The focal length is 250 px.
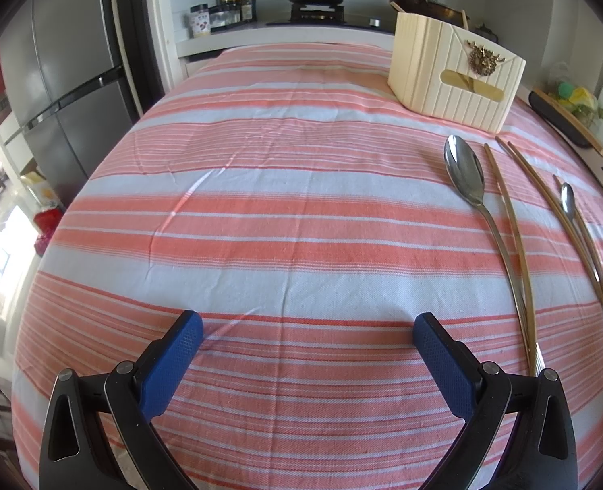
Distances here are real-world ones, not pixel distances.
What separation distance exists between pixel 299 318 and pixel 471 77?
0.308 meters

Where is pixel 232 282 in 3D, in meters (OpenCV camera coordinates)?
(-0.035, 0.019, 0.121)

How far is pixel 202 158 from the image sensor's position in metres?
0.182

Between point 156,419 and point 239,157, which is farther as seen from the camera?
point 239,157

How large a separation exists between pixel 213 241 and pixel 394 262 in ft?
0.331

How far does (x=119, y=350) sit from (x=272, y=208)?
0.122 m

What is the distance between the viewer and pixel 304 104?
0.775 ft

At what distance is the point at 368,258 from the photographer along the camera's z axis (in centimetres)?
12.9

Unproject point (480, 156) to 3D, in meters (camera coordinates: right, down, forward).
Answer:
(0.183, -0.091, 0.195)

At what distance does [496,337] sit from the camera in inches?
3.89

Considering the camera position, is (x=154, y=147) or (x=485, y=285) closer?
(x=485, y=285)

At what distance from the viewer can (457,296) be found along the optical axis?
11.5 centimetres

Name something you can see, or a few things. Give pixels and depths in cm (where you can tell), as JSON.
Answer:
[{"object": "grey fridge", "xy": [68, 98]}, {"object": "smaller spoon", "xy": [568, 199]}, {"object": "cream ribbed utensil holder", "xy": [454, 85], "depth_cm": 20.3}, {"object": "large metal spoon", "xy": [464, 175], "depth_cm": 16.0}]

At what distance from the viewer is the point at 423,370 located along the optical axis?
9.4 cm

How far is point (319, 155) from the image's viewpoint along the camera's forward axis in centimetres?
18.2

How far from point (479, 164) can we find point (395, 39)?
0.753 feet

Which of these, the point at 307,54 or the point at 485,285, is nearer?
the point at 485,285

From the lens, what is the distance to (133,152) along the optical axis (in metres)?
0.198
